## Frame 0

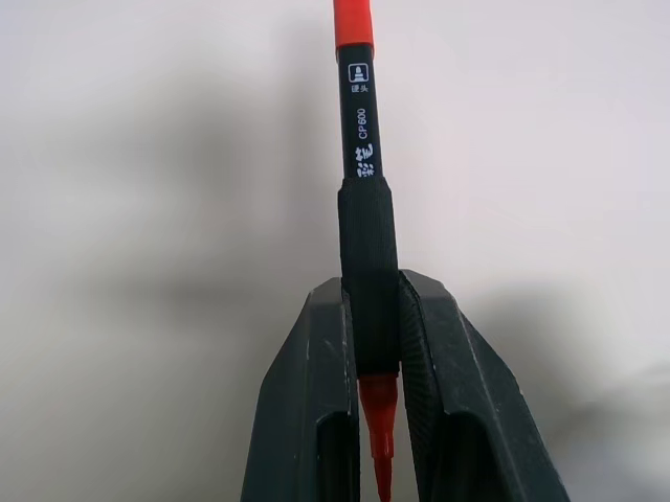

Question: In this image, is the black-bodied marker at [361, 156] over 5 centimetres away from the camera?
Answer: yes

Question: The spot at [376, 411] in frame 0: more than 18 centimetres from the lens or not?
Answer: no

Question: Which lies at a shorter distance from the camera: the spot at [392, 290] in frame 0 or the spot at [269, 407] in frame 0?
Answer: the spot at [269, 407] in frame 0

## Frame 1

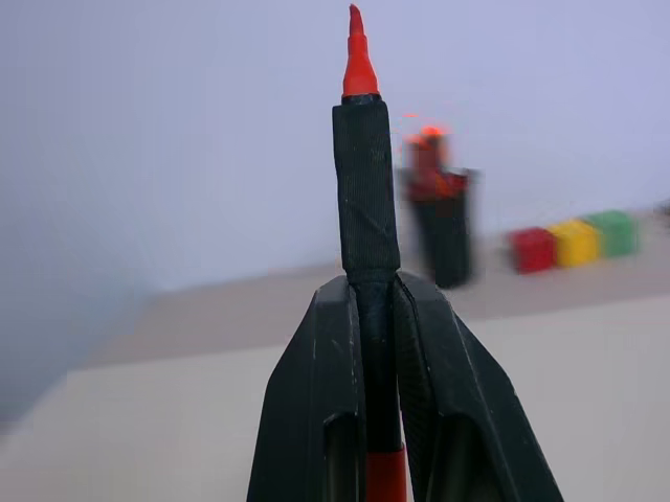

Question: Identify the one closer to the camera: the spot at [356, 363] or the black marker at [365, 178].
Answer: the spot at [356, 363]

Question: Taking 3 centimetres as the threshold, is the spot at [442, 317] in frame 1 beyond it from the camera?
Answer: yes

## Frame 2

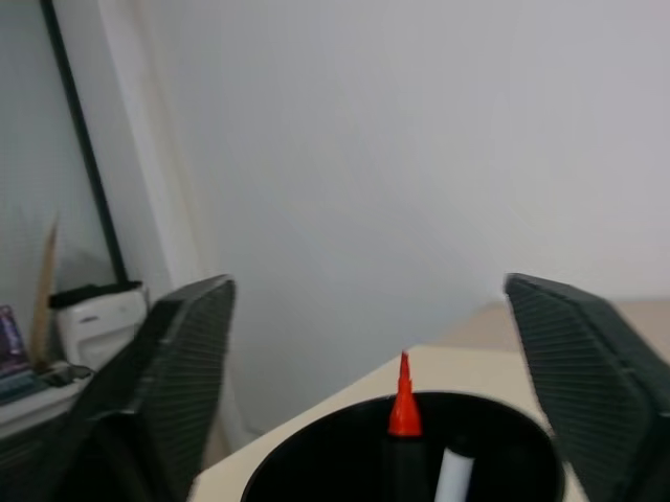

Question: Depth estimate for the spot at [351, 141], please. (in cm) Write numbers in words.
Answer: eighty-one centimetres

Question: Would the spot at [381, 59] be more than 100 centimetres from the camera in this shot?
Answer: no

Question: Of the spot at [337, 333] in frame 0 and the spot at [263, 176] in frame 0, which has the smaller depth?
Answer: the spot at [337, 333] in frame 0

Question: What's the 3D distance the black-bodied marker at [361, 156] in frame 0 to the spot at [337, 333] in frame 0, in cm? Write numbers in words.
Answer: four centimetres

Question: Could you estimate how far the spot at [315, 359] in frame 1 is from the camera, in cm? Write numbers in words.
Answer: seven centimetres

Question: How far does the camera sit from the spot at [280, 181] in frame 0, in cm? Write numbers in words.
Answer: sixteen centimetres

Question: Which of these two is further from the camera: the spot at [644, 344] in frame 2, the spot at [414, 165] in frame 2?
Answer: the spot at [414, 165] in frame 2

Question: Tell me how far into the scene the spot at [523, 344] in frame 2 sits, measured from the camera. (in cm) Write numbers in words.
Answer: nine centimetres

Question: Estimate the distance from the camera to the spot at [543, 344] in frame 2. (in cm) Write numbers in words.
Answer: eight centimetres

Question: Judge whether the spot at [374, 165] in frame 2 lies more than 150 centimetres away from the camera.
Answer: no

